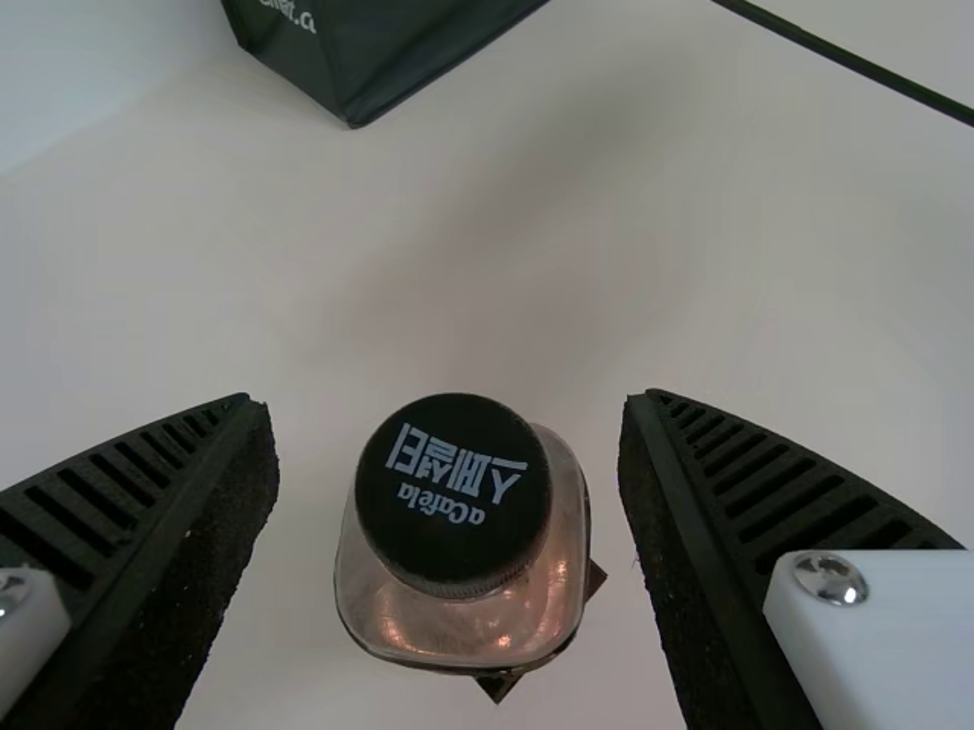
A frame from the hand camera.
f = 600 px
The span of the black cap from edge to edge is 38mm.
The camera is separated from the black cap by 116mm.
